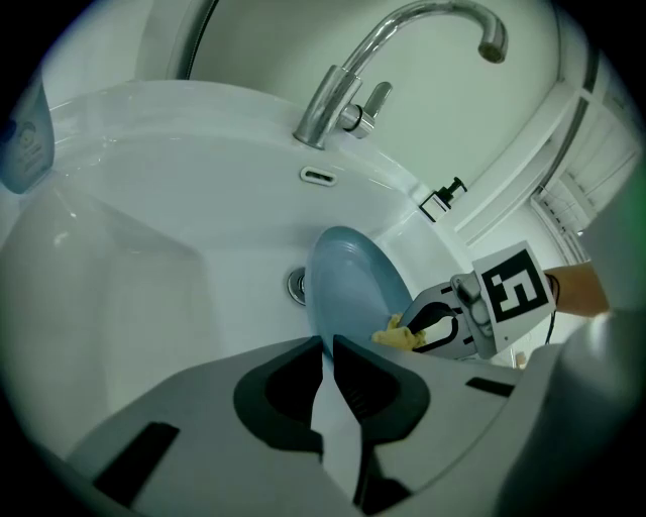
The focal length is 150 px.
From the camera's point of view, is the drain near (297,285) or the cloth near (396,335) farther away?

Looks like the drain.

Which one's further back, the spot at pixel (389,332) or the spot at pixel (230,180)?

The farther one is the spot at pixel (389,332).

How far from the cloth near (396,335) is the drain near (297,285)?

My estimate is 15.0 centimetres.

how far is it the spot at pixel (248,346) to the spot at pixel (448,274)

41.8 centimetres

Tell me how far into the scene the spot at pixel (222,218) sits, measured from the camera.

Close to 15.9 centimetres.

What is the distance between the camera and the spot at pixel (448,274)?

30.8 centimetres or so.

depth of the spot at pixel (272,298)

I'd estimate 19.7 centimetres.

